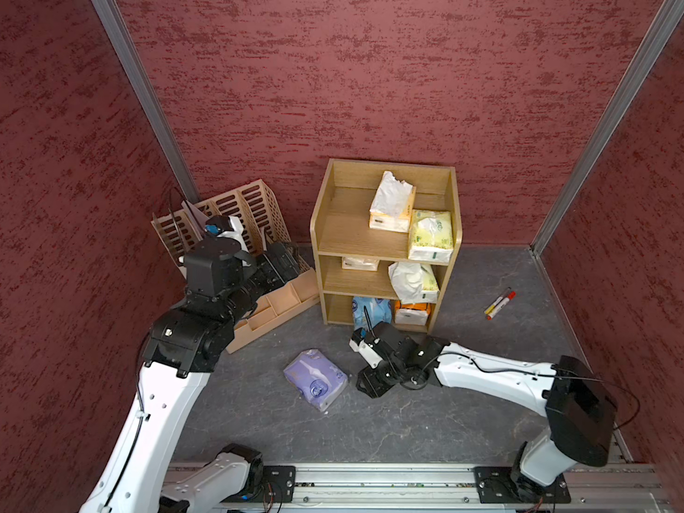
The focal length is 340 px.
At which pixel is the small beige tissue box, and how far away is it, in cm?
(362, 264), 90.7 cm
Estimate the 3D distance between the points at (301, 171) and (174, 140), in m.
0.361
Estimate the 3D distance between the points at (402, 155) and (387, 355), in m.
0.613
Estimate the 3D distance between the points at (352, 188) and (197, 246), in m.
0.558
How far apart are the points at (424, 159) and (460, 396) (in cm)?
67.6
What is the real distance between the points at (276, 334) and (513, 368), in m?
0.693
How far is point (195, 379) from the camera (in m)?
0.404
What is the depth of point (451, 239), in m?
0.733
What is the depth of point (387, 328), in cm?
65.4
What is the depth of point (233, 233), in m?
0.548
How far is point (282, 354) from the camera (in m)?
0.959
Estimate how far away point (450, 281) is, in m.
0.801
